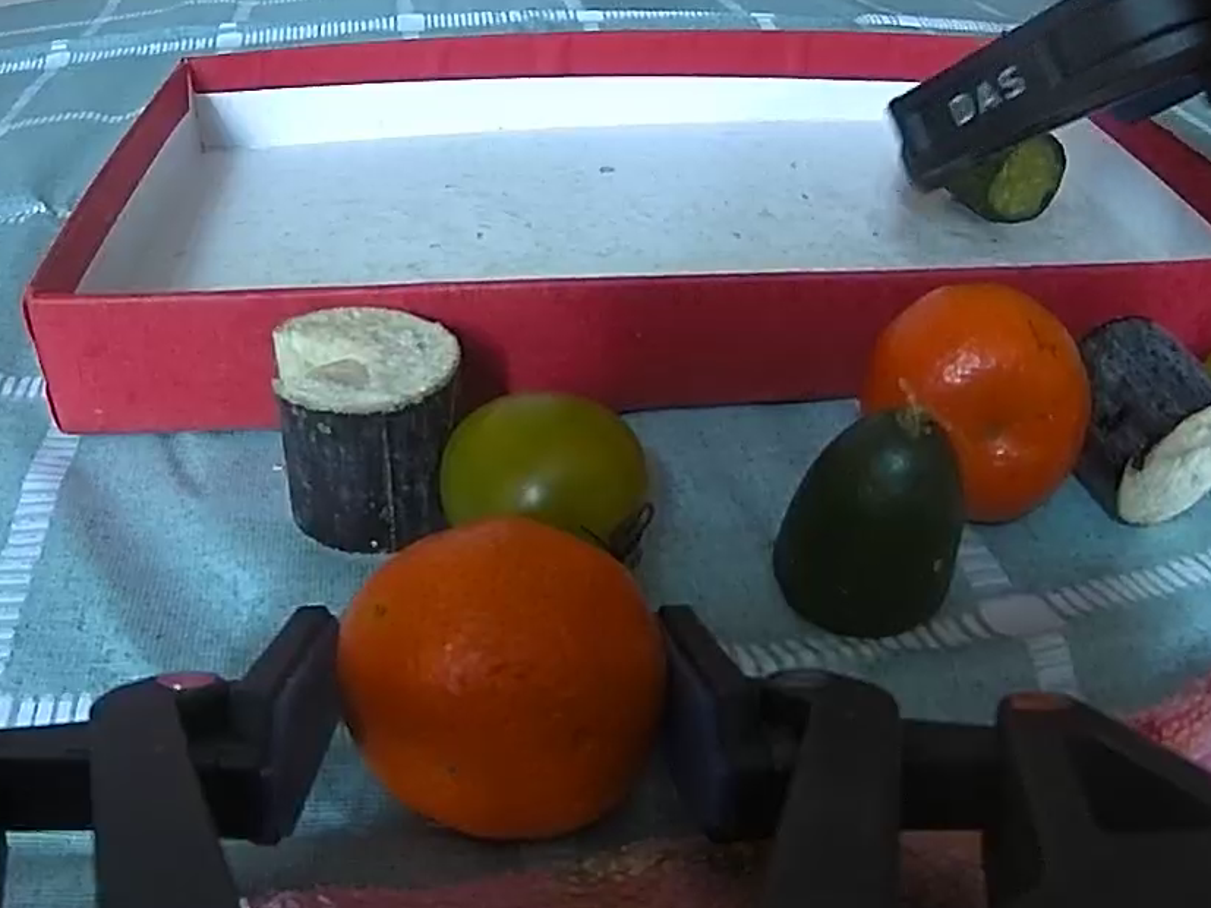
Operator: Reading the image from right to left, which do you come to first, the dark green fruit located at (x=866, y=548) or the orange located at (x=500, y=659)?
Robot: the dark green fruit
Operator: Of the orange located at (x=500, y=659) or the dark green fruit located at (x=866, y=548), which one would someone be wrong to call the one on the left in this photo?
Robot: the dark green fruit
